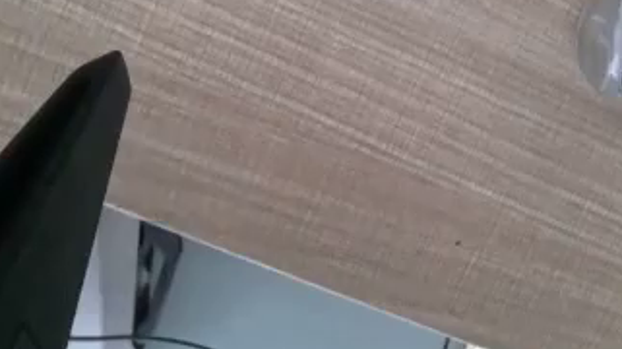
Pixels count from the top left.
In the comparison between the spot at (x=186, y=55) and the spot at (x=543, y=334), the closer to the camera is the spot at (x=186, y=55).
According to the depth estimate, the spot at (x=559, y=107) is 27.0 centimeters from the camera.
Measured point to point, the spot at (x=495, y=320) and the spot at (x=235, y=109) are 15.5 centimeters apart.
